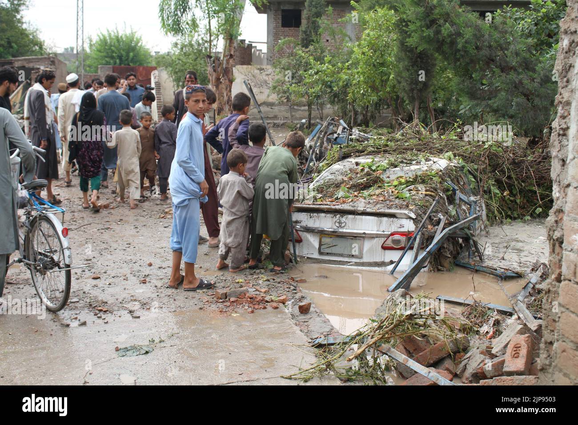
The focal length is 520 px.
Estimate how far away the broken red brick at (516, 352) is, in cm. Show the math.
Opposite edges: (522, 334), (516, 375)
Actual size ≈ 24.6 cm
Apparent size = √((522 - 516)² + (375 - 334)²) = 41 px
Distance from the camera = focal length × actual size / apparent size = 520 × 24.6 / 41 = 312.0 cm
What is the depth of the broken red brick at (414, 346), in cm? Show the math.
Opposite edges: (402, 344), (431, 344)
Actual size ≈ 20.2 cm
Apparent size = 431 - 402 = 29 px
Distance from the camera = focal length × actual size / apparent size = 520 × 20.2 / 29 = 362.2 cm
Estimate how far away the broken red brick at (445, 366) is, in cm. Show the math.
Opposite edges: (435, 365), (455, 374)
Actual size ≈ 14.8 cm
Apparent size = √((455 - 435)² + (374 - 365)²) = 22 px
Distance from the camera = focal length × actual size / apparent size = 520 × 14.8 / 22 = 349.8 cm
